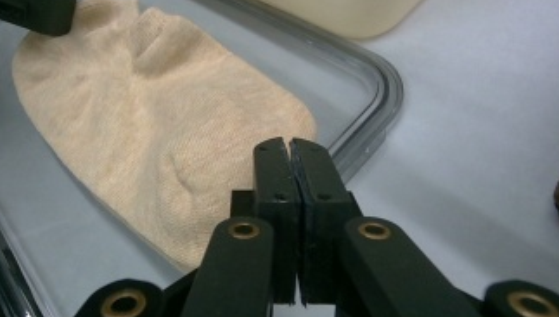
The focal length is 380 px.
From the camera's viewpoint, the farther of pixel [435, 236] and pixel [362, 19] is pixel [362, 19].
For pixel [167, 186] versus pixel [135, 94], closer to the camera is pixel [167, 186].
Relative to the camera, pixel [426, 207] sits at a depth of 154 millimeters.
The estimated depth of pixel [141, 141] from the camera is 171 millimeters.
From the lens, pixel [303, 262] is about 81 millimeters away.
